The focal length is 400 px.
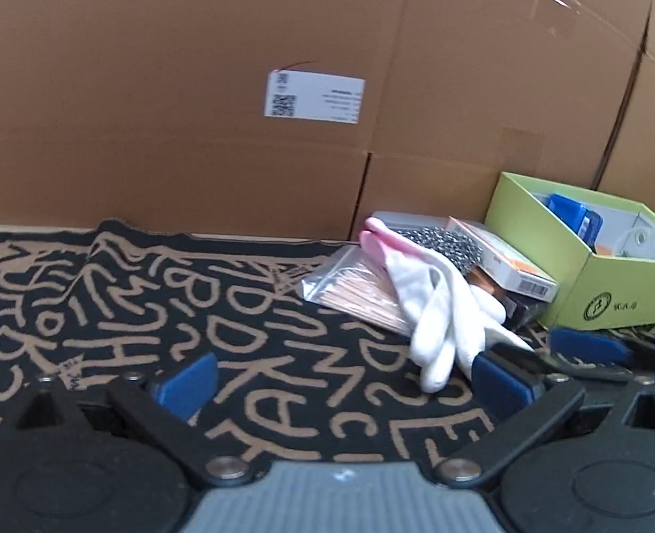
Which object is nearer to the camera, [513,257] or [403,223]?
[513,257]

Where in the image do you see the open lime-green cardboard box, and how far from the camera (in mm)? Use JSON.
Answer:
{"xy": [626, 291], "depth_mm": 309}

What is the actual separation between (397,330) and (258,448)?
14.3cm

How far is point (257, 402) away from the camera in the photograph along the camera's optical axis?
0.715 feet

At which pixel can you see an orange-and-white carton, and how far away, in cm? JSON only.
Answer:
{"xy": [508, 259], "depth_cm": 31.0}

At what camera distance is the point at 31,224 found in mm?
313

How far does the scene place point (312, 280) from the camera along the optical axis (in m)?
0.32

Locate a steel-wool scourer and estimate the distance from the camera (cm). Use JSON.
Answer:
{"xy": [441, 237], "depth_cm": 32.7}

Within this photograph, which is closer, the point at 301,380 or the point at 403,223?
the point at 301,380

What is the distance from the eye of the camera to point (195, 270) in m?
0.31

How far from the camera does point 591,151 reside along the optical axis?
0.42 m

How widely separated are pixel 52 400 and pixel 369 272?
10.82 inches

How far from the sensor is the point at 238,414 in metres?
0.21

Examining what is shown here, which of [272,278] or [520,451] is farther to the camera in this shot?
[272,278]

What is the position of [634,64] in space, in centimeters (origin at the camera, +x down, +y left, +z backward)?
(-26.1, -39.8, -35.2)

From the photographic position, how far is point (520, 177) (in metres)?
0.40

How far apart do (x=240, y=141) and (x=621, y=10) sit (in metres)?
0.47

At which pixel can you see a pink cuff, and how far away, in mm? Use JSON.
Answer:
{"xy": [375, 243], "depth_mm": 324}

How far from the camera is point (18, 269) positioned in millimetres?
256

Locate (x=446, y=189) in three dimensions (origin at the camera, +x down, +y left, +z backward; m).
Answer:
(-0.081, -0.126, -0.403)

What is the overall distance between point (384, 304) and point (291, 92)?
0.19 m
